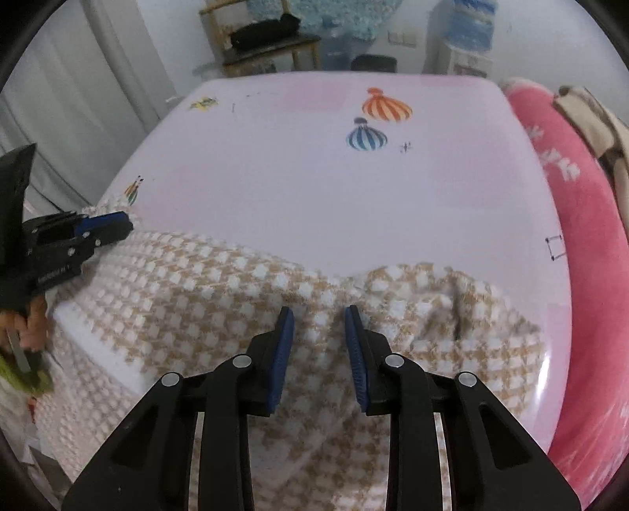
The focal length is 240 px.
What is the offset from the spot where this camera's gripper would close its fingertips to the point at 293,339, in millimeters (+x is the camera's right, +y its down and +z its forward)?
(-15, 4, -12)

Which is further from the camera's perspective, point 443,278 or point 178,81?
point 178,81

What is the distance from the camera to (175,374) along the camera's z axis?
65 mm

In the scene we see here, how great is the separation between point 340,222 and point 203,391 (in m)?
0.14

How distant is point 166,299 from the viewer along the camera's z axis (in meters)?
0.13

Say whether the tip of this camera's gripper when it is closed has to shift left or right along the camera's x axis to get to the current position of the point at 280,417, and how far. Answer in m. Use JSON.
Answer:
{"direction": "left", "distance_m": 0.021}

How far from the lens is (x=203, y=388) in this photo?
65mm

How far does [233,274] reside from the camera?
0.14m

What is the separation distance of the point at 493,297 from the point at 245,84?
17.69 inches

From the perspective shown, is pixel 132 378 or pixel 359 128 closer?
pixel 132 378

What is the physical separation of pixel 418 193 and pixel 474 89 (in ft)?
0.80

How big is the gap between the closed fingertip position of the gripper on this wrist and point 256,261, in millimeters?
55

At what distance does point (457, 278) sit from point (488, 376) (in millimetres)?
54

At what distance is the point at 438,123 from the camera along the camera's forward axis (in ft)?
0.71

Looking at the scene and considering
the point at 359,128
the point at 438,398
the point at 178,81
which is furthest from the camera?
the point at 178,81

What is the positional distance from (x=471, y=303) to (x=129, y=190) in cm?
37.3

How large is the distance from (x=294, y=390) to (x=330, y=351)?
0.091 ft

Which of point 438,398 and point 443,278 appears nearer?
point 438,398

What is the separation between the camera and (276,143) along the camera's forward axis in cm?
23.3

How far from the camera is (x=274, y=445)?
0.305 ft

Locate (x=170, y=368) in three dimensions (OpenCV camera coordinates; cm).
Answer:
(-8.8, 6.4, 11.0)

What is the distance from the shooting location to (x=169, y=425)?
0.04 m

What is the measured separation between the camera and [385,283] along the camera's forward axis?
4.74 inches

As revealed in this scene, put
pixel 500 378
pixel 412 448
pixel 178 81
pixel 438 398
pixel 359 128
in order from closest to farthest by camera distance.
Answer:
pixel 412 448
pixel 438 398
pixel 500 378
pixel 359 128
pixel 178 81

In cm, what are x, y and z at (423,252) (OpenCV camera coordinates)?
(6.6, -0.4, 14.7)

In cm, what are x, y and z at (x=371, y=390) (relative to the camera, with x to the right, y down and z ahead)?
(1.6, 4.2, 6.7)

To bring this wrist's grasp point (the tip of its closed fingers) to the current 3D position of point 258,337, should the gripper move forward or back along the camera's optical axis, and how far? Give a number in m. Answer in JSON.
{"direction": "back", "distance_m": 0.036}
